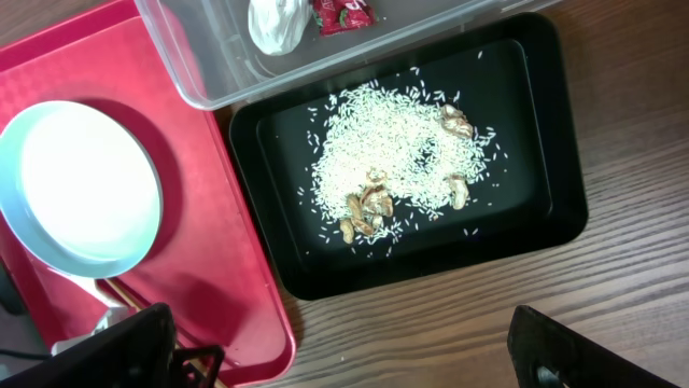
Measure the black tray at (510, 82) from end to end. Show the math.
Physical size ≈ 27.9 cm
Opposite edges: (255, 223), (571, 119)
Size in pixels = √((571 - 255)² + (223 - 119)²) = 333 px
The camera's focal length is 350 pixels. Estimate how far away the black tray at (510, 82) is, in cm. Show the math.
Distance = focal length · physical size / size in pixels = 350 · 27.9 / 333 = 29.3 cm
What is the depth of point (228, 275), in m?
0.373
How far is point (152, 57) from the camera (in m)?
0.332
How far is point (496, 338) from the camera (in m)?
0.353
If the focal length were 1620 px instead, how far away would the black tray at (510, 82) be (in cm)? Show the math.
Distance = focal length · physical size / size in pixels = 1620 · 27.9 / 333 = 135.7 cm
